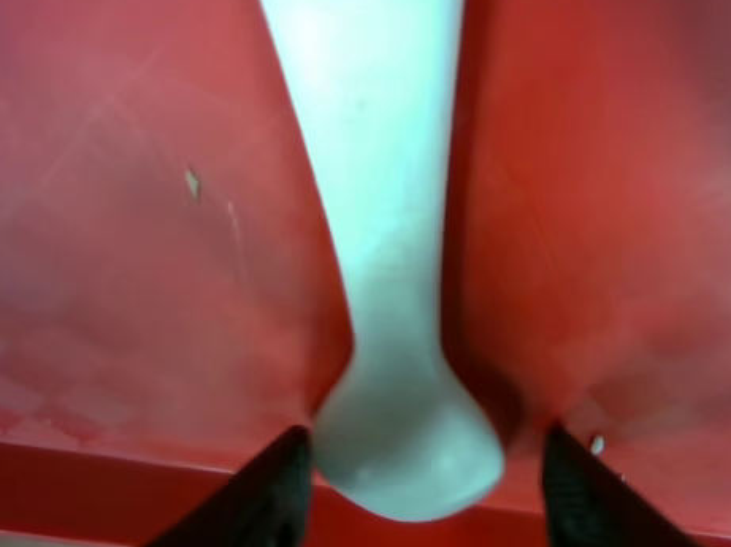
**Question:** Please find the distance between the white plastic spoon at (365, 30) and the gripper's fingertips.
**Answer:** 74 mm.

